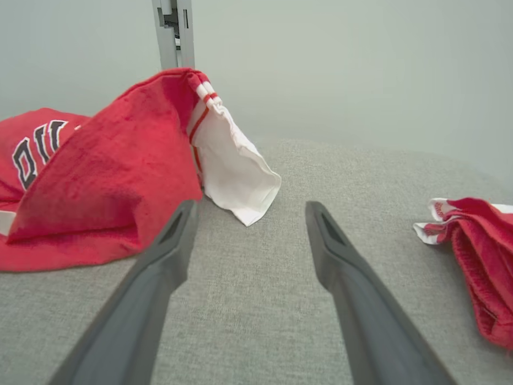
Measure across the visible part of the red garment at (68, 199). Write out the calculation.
Actual span: about 12.9 cm
Opposite edges: (41, 109), (88, 264)
Span in pixels = sqrt((88 - 41)^2 + (264 - 109)^2) = 162 px
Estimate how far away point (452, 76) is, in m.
0.580
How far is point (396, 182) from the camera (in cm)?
31.2
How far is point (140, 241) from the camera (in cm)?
19.4
